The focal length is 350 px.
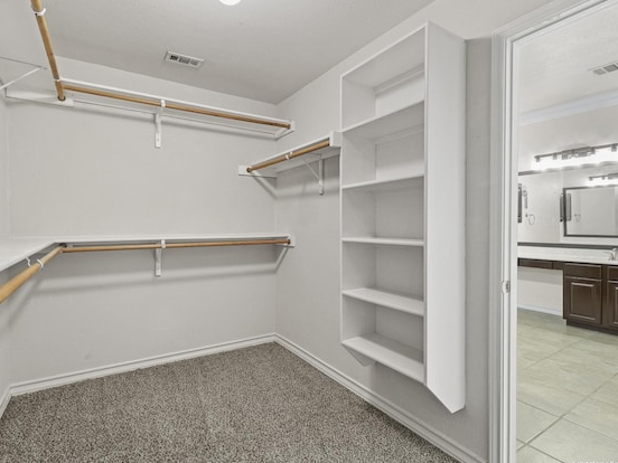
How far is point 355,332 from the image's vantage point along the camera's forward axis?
7.41 ft

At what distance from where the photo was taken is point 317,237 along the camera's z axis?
298cm

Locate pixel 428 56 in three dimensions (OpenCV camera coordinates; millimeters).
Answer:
(546, -802, 1599)

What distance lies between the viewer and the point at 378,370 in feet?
7.71

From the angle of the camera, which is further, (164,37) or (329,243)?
(329,243)

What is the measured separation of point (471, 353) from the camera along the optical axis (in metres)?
1.79

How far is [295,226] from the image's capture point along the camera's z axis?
3305 mm

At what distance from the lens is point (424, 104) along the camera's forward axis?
63.5 inches

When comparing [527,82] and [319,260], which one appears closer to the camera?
[319,260]

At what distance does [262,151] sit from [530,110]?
3517mm

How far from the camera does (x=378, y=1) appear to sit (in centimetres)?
196

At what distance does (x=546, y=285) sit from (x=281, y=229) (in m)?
3.64

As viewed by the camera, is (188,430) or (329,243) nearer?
(188,430)

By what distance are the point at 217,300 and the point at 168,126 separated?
5.31 ft

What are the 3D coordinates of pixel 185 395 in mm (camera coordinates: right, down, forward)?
(-878, 1163, 2499)

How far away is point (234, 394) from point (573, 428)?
2170mm

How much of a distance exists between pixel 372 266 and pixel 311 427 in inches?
41.4

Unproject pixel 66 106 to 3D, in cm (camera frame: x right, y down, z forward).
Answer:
(-182, -94, 263)

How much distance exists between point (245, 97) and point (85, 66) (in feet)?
4.31

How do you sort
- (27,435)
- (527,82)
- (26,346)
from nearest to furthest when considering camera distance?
1. (27,435)
2. (26,346)
3. (527,82)

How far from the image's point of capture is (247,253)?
3.46m

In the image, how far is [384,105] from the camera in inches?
87.2

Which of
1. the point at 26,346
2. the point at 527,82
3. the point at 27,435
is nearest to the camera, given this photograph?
the point at 27,435
